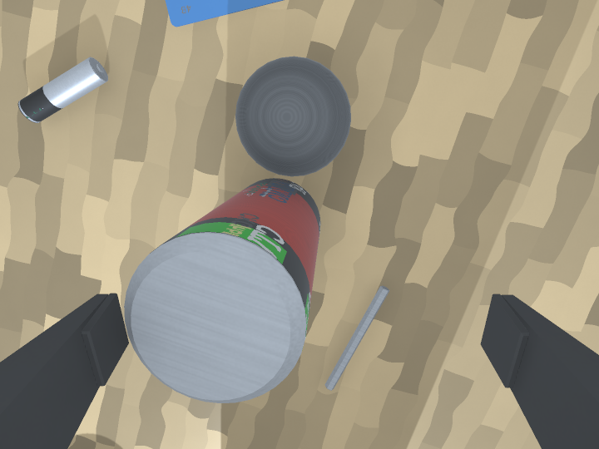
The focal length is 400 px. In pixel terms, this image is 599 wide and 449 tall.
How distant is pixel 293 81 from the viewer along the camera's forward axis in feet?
0.563

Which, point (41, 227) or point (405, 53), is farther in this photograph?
point (41, 227)

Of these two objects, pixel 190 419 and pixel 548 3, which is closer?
pixel 548 3

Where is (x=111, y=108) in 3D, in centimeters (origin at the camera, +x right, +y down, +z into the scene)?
(-10.9, -6.7, 23.3)

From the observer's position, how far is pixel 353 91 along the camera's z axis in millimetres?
220

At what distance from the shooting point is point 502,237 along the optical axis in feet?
0.761

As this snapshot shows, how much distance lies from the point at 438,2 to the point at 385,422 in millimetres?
253

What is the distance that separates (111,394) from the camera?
27.9 centimetres

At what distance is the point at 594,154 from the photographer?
8.56 inches

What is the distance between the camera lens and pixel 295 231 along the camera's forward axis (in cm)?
14.6

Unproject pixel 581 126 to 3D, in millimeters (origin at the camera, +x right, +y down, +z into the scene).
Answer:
(151, -52, 215)

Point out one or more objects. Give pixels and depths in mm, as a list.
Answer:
- ball (293, 116): 171 mm
- can (229, 295): 108 mm
- battery (63, 90): 219 mm

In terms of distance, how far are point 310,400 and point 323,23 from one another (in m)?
0.230

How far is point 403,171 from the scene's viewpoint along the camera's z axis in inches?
8.98

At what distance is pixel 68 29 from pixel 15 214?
0.388 ft

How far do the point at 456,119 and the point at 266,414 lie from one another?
22.2 cm

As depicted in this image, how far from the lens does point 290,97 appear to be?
0.558ft

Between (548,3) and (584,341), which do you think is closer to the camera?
(548,3)
